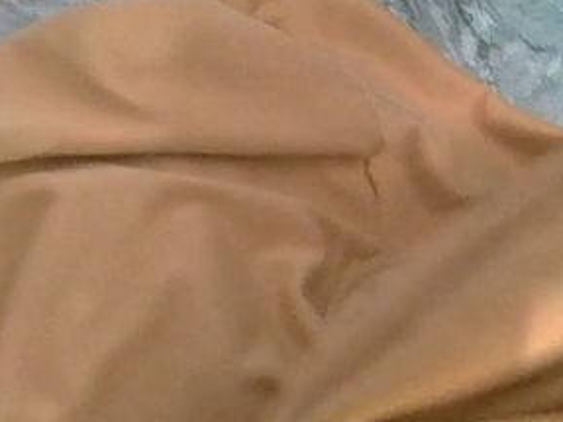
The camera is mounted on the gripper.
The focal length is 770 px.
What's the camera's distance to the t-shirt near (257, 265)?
~0.208 m
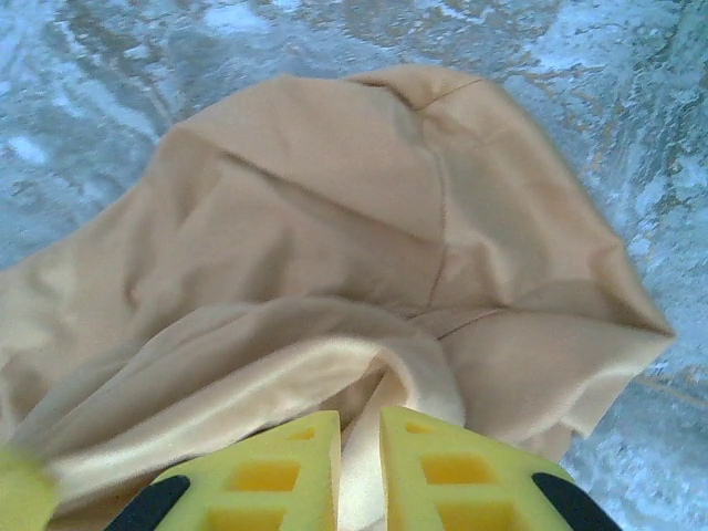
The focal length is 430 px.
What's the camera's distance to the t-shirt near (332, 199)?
~0.187 m
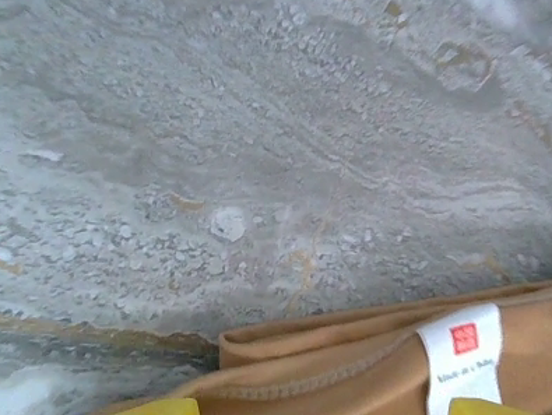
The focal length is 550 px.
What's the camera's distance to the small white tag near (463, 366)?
~0.150 m
